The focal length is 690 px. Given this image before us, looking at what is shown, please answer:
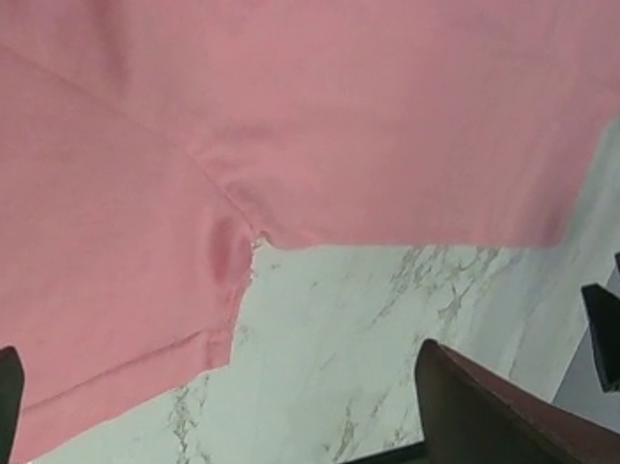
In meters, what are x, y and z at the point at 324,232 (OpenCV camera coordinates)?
(0.006, 0.000, 0.350)

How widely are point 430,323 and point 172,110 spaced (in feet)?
0.953

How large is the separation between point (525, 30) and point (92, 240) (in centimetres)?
30.6

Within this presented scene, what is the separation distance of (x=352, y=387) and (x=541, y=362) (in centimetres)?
35.3

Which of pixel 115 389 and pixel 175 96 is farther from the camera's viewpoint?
pixel 115 389

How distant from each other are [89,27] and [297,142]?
0.389 ft

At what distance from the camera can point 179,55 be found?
0.799 feet

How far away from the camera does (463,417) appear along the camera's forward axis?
0.118m

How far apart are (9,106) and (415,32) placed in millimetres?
212

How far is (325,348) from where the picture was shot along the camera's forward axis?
15.40 inches

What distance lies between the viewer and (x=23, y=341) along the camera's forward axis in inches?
9.16

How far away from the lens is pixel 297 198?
1.063ft

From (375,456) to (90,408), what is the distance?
0.288m

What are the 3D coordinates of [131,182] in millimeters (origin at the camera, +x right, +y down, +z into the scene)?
(-65, -18, 246)

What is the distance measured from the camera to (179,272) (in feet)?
0.922

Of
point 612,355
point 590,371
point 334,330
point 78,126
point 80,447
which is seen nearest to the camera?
point 78,126

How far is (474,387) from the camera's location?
11.5 centimetres

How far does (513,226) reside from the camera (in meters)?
0.531

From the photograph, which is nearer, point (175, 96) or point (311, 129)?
point (175, 96)

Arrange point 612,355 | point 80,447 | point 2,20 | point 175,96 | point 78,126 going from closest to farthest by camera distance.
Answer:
point 2,20 → point 78,126 → point 175,96 → point 80,447 → point 612,355

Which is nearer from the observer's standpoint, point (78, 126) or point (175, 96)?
point (78, 126)

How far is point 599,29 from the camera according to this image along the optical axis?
517 mm

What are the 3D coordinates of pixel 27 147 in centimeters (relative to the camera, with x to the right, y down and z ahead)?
(-8.9, -2.7, 20.9)
